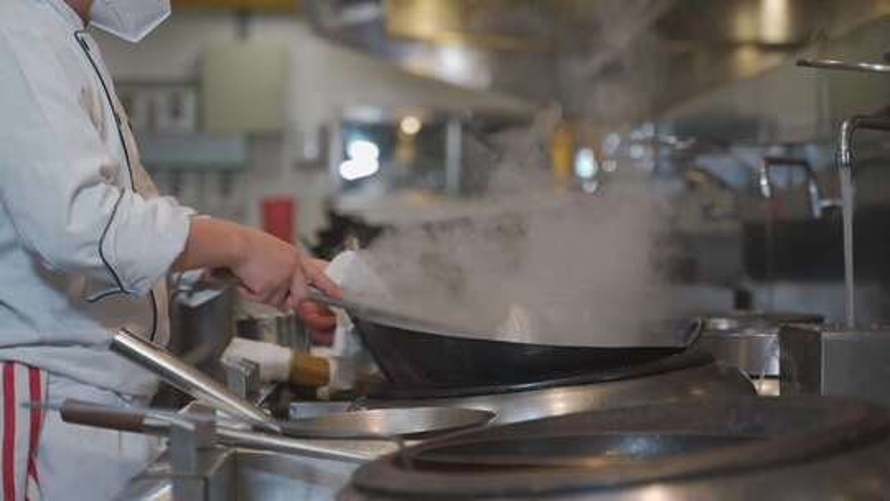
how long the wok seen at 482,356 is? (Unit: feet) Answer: 1.4 ft
